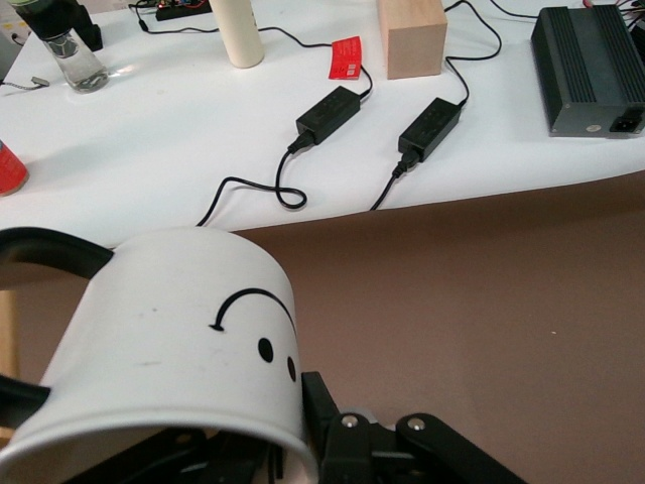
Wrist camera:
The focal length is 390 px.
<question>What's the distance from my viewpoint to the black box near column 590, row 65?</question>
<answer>22.6 in</answer>
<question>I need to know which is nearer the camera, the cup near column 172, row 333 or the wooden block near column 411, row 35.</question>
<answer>the cup</answer>
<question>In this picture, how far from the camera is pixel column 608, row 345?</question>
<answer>16.2 in</answer>
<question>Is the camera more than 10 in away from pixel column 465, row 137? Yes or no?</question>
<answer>yes</answer>
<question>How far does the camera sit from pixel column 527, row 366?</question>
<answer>16.1 in</answer>
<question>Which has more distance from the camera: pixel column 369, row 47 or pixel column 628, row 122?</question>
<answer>pixel column 369, row 47</answer>
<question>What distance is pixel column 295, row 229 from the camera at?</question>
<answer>20.9 in</answer>
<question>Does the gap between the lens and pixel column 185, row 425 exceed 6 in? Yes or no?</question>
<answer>no</answer>
